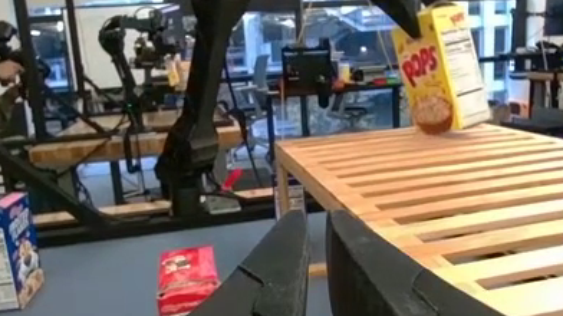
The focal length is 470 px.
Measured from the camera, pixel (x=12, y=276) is 54.3 centimetres away.
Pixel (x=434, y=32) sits 45.4 centimetres from the camera.
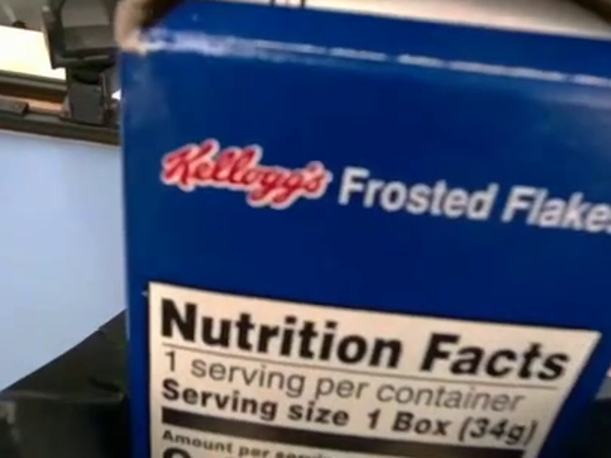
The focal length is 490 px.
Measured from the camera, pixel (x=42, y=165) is 44.7 centimetres away.
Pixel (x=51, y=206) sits 42.0 centimetres from the camera.
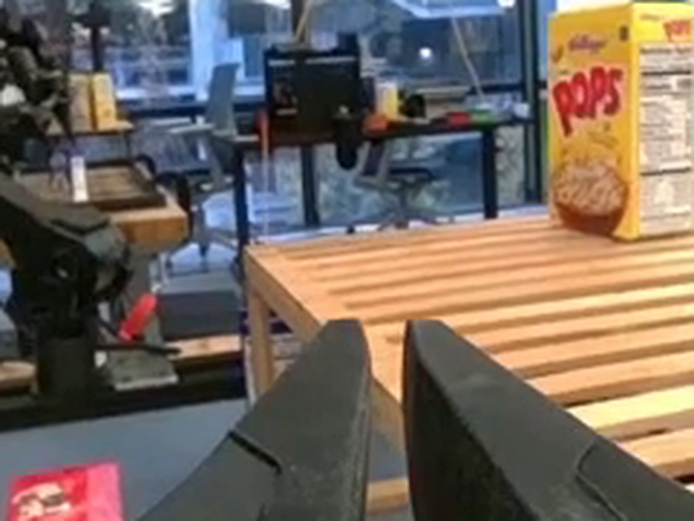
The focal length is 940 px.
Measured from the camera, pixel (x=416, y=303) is 39.6 centimetres away.
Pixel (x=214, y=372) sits 85.7 centimetres from the camera.
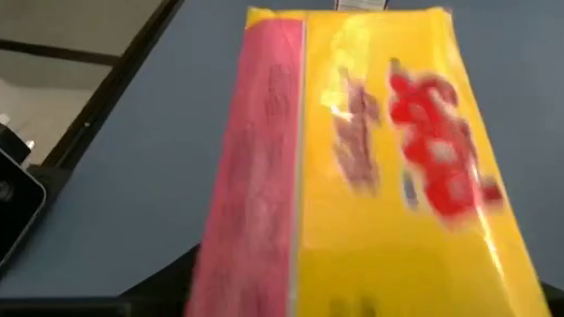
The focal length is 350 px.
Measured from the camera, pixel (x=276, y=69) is 7.6 centimetres away.
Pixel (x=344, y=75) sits 7.6 centimetres from the camera.
